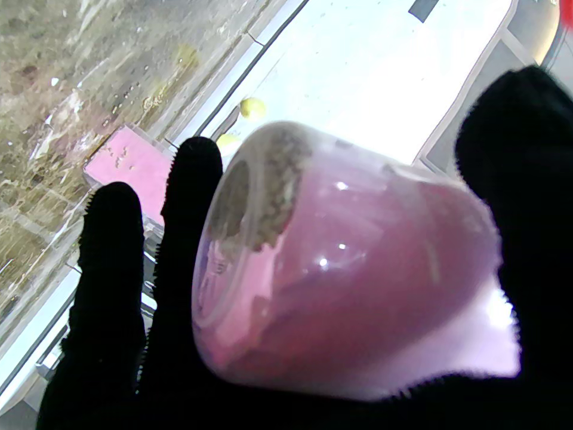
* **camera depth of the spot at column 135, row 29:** 18 centimeters
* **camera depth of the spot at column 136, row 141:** 26 centimeters
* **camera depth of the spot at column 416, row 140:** 58 centimeters
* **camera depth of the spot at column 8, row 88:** 12 centimeters
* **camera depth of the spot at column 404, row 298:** 7 centimeters
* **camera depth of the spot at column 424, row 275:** 7 centimeters
